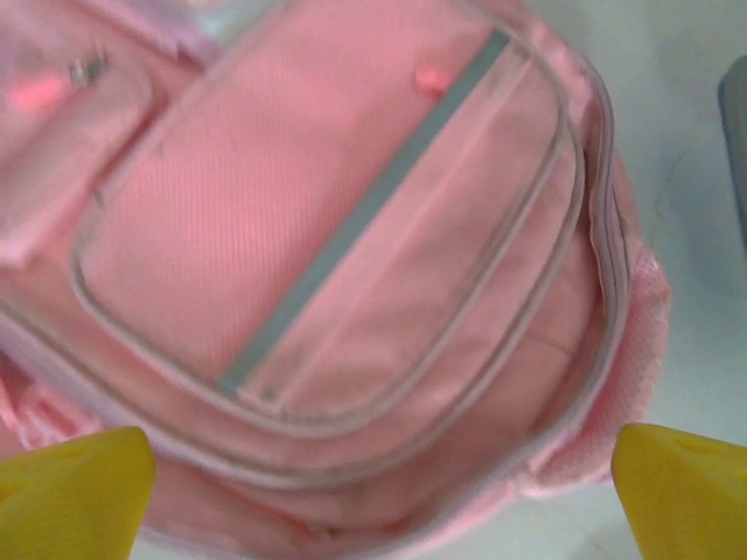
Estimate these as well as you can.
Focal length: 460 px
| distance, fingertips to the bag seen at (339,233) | 4 inches. |
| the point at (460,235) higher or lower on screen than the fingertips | Higher. |
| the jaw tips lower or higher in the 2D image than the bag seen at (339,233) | Lower. |
